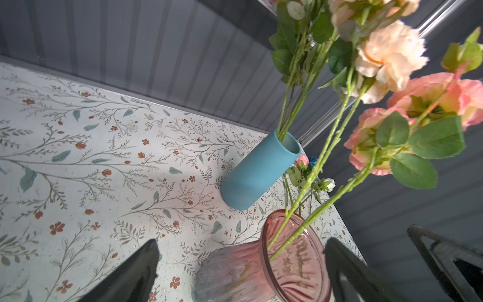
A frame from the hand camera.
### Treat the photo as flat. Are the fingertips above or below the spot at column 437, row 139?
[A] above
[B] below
[B]

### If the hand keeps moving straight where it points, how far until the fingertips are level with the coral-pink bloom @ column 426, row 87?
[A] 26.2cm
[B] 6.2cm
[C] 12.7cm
[C]

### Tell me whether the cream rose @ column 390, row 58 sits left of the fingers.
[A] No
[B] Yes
[A]

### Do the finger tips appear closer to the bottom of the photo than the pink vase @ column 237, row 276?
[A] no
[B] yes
[A]

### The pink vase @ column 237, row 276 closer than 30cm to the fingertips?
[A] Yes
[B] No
[A]

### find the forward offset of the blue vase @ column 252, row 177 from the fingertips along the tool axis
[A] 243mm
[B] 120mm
[A]

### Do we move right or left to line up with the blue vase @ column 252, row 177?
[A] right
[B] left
[A]

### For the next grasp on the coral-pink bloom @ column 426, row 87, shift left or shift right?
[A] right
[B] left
[A]

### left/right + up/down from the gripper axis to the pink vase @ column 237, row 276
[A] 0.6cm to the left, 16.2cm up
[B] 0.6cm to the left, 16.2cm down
[B]

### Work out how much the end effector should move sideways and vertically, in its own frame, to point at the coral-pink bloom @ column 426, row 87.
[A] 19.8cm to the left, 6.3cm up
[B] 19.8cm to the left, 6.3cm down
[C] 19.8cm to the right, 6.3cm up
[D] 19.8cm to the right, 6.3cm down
[C]

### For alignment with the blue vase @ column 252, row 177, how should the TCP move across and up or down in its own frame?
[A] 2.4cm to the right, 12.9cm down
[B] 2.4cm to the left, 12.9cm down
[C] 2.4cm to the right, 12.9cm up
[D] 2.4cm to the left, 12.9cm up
[A]

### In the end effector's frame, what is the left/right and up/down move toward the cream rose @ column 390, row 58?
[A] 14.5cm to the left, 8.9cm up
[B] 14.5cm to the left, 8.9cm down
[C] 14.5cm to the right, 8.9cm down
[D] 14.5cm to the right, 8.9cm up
[D]

